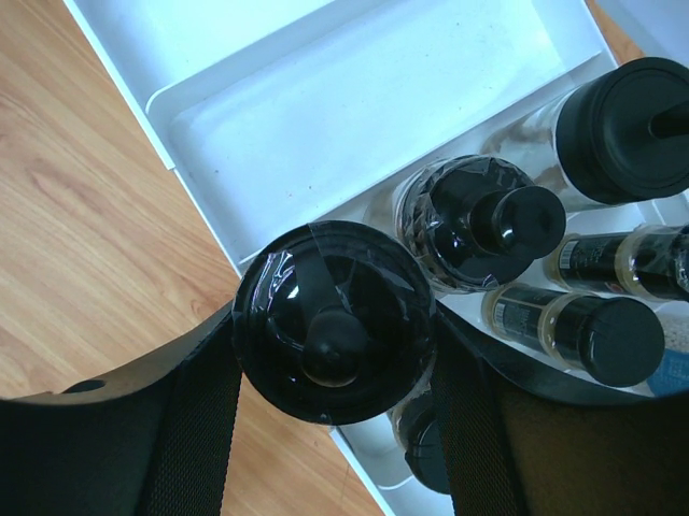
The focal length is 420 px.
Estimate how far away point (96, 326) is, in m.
0.260
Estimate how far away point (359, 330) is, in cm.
10.6
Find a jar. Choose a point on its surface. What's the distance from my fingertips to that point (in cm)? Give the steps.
Where the fingertips would meet: at (336, 313), depth ~ 14.9 cm
Jar: at (610, 339), depth ~ 18.3 cm
Forward = object depth - fingertip depth = 18.3 - 14.9 = 3.4 cm
Right of the fingertips ~ 12.1 cm
Down from the fingertips ~ 1.7 cm
Straight-line distance = sqrt(forward**2 + right**2 + down**2) = sqrt(3.4**2 + 12.1**2 + 1.7**2) = 12.7 cm
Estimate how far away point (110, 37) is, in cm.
25.5
